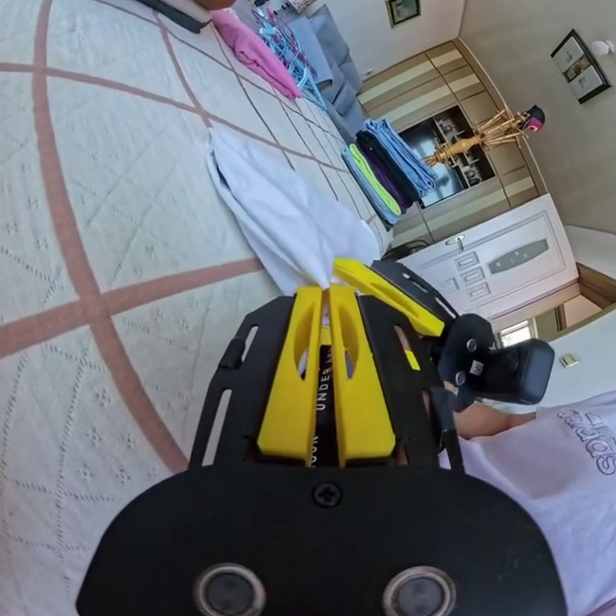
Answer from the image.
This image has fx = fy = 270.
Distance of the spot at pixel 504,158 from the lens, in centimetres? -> 284.8 centimetres
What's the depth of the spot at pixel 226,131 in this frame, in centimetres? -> 26.4 centimetres
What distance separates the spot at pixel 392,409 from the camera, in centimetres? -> 7.0 centimetres
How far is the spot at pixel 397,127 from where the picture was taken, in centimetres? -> 321.5 centimetres
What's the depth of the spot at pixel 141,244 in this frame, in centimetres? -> 13.7 centimetres
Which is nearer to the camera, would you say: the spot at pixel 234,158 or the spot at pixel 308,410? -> The spot at pixel 308,410
